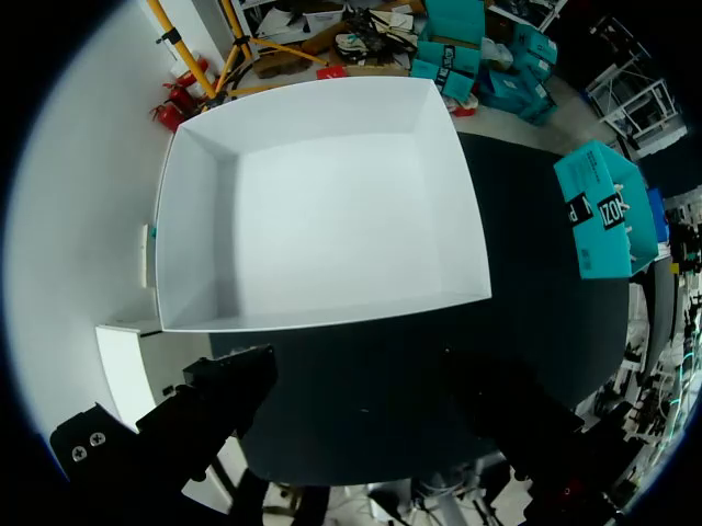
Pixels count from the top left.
What's the depth of point x=380, y=347 in this frame?
34 centimeters
Check whether the distance from the camera to point x=188, y=184 is below 60 centimeters. Yes or no?
yes
How far do you reckon point x=338, y=300 is from point x=204, y=122?
36 centimeters
Compute the depth of point x=315, y=209 in camera coordinates.
35 centimeters
At what distance from the camera does point x=394, y=100 appear?
27 centimeters
How far from point x=188, y=184 is point x=315, y=209?
22 centimeters
